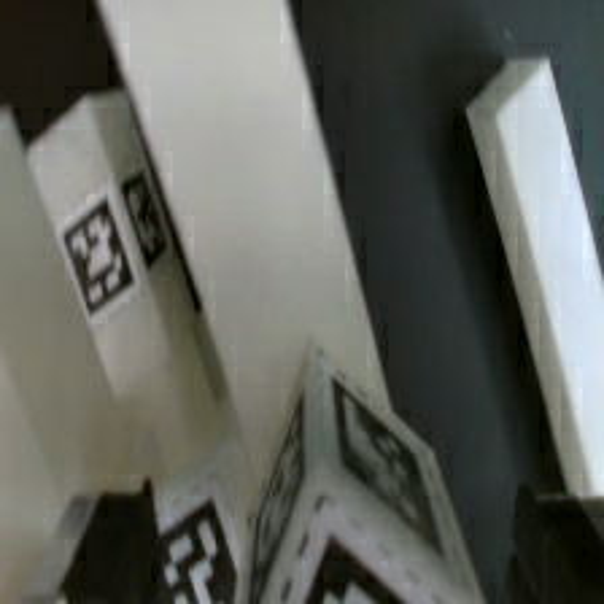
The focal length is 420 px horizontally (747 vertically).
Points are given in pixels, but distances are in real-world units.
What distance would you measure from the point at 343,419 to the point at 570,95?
0.157 m

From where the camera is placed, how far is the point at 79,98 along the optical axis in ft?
0.588

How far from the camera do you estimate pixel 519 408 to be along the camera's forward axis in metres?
0.201

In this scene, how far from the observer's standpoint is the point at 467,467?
205mm

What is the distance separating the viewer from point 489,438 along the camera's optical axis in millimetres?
203

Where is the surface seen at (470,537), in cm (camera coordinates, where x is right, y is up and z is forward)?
(8.1, -6.7, 21.1)

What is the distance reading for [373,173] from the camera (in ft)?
0.604

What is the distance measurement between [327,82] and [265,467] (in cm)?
11.1

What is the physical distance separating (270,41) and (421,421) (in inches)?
5.81

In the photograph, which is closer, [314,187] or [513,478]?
[314,187]

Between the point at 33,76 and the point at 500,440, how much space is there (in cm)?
22.6

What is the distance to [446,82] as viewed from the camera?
178mm

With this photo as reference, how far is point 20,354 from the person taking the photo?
0.333 ft

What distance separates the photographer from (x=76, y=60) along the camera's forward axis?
0.177 m

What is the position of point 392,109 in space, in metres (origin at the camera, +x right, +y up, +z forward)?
(0.036, 0.045, 0.180)

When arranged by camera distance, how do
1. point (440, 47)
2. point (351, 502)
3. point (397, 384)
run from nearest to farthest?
point (351, 502) → point (440, 47) → point (397, 384)

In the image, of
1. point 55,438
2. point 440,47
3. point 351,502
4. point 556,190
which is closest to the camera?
point 351,502

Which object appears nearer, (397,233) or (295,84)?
(295,84)

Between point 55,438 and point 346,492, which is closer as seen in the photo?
point 346,492

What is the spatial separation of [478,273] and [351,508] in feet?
0.485

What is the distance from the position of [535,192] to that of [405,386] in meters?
0.073

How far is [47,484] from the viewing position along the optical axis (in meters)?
0.099

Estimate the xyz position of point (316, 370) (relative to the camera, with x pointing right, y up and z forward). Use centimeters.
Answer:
(0.2, -0.9, 9.0)
